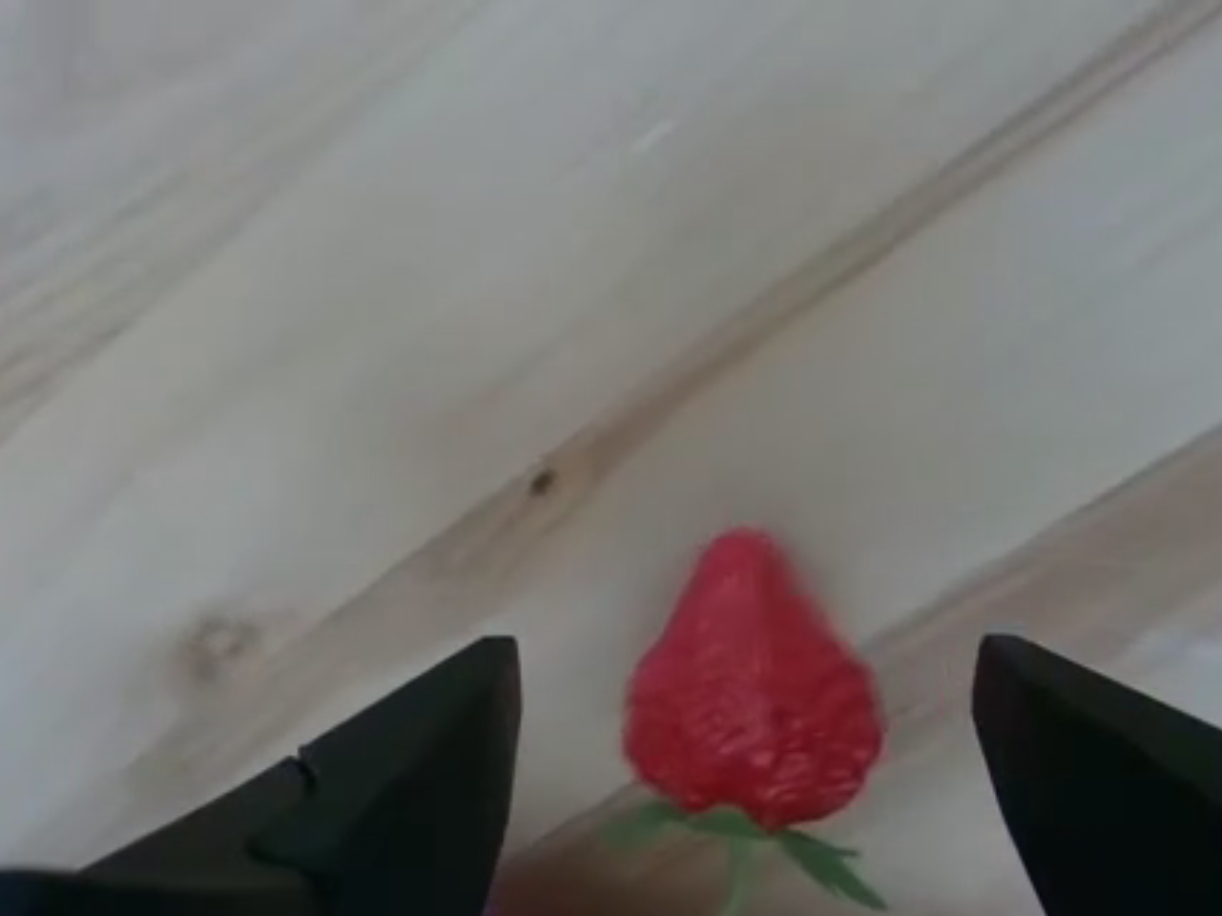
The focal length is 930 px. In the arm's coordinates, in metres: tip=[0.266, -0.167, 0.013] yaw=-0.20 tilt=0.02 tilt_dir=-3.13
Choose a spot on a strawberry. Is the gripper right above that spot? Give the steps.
Strawberry: at (748, 688)
Going straight down, the gripper lands at: (757, 686)
Gap right in the picture ≈ -0.001 m
Gap up in the picture ≈ 0.002 m
Picture right, in the arm's axes = (cos(yaw), sin(yaw)) = (cos(-0.20), sin(-0.20)) = (0.980, -0.199)
Picture up, in the arm's axes = (-sin(yaw), cos(yaw)) = (0.199, 0.980)
Move = gap right · picture right + gap up · picture up = -0.001 · (0.980, -0.199) + 0.002 · (0.199, 0.980) = (-0.001, 0.002) m
Goal = tip + move = (0.266, -0.167) + (-0.001, 0.002) = (0.265, -0.165) m
Length of the move = √((-0.001)² + 0.002²) = 0.002 m
Lined up (within 0.02 m)? 0.002 < 0.02, so yes
